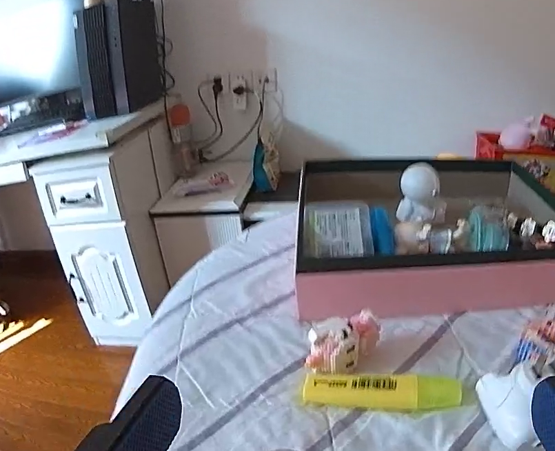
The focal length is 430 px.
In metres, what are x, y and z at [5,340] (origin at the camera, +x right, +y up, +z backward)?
(-1.143, -0.431, -1.439)

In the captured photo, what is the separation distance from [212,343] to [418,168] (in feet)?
0.911

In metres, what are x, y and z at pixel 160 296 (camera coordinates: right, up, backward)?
(-0.391, -0.224, -1.354)

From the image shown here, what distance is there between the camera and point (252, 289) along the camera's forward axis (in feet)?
1.237

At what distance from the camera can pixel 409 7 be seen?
1.269m

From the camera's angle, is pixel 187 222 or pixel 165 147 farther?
pixel 165 147

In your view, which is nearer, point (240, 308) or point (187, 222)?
point (240, 308)

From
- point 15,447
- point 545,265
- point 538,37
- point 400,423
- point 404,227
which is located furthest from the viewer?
point 538,37

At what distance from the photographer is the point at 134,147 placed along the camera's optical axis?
3.902 ft

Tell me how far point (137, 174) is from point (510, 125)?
4.259ft

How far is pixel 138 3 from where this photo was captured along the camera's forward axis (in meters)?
1.184

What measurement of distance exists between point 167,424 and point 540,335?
269 mm

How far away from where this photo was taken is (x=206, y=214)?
4.143 ft

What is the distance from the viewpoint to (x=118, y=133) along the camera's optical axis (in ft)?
3.590

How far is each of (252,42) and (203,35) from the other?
184 mm

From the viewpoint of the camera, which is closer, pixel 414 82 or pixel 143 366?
pixel 143 366

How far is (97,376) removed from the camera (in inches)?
49.24

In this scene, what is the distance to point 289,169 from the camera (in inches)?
61.80

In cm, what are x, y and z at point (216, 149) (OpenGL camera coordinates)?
(-23.2, 27.9, -155.3)

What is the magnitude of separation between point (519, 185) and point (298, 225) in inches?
12.01

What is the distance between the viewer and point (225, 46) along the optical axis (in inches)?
55.58

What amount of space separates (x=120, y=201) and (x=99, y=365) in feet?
1.889

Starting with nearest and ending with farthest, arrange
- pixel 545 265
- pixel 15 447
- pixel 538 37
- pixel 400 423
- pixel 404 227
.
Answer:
pixel 400 423 < pixel 545 265 < pixel 404 227 < pixel 15 447 < pixel 538 37
